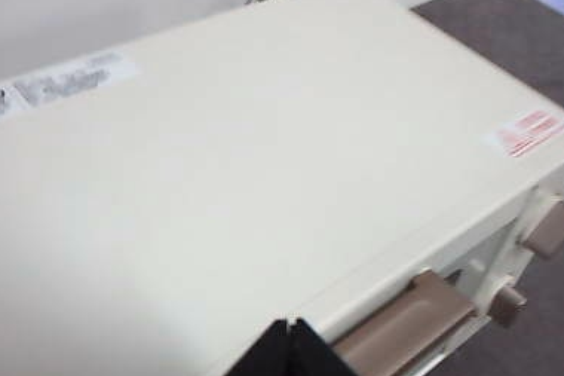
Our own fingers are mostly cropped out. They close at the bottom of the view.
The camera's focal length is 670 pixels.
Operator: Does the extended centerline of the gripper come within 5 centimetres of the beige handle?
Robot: nope
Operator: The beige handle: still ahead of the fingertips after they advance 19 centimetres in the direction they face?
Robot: nope
